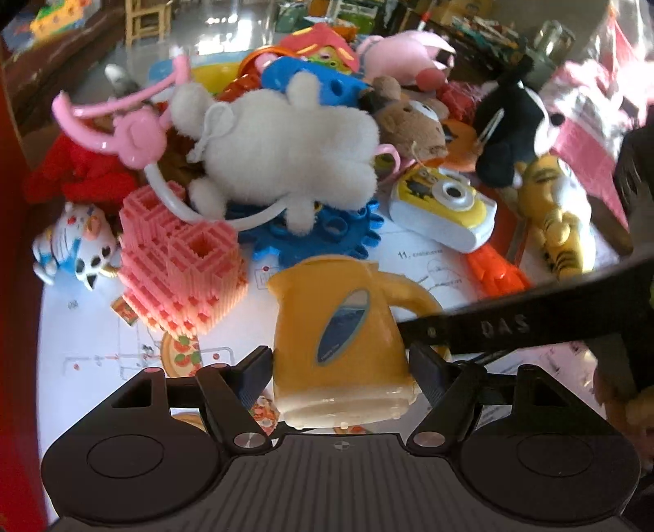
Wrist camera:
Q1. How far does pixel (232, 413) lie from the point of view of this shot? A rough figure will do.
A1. Close to 7 cm.

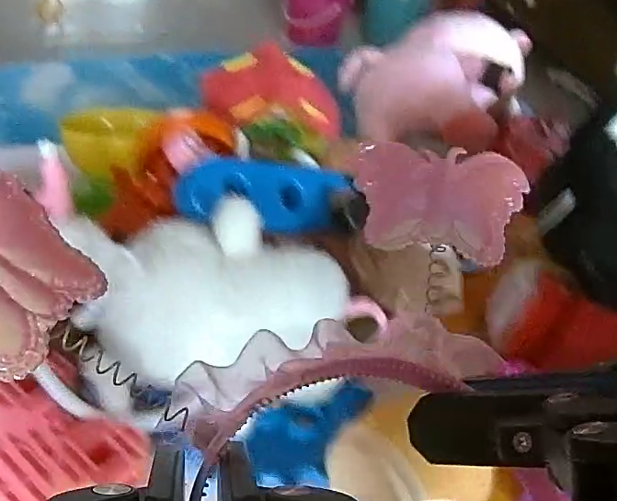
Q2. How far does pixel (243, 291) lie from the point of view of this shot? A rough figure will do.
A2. Close to 32 cm.

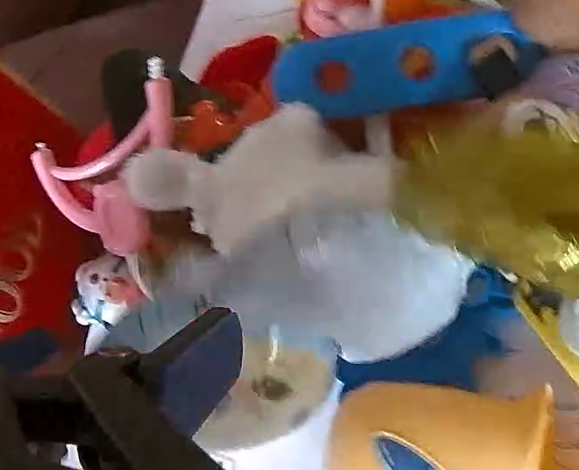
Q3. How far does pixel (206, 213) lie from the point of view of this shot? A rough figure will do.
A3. Close to 32 cm.

